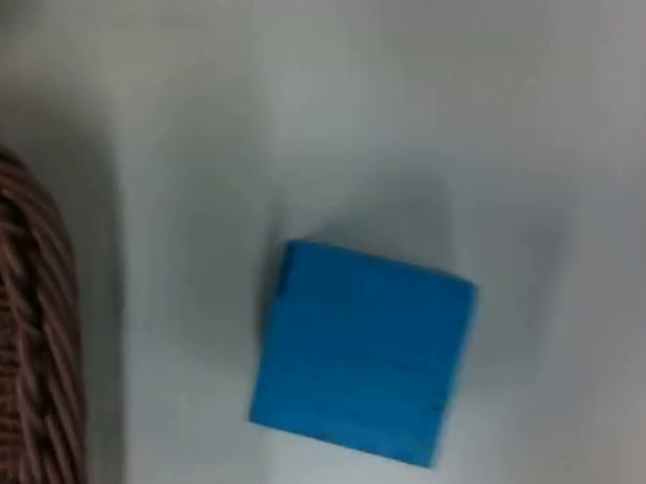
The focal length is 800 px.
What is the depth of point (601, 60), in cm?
24.0
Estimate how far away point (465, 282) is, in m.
0.21
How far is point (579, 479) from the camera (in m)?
0.25
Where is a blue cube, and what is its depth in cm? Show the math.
Location: (364, 353)
Edges: (264, 325), (455, 375)
Span in pixels = √((455 − 264)² + (375 − 325)²) = 197 px
True span ≈ 5.1 cm
Depth = focal length × true span ÷ span in pixels = 800 × 5.1 ÷ 197 = 20.7 cm
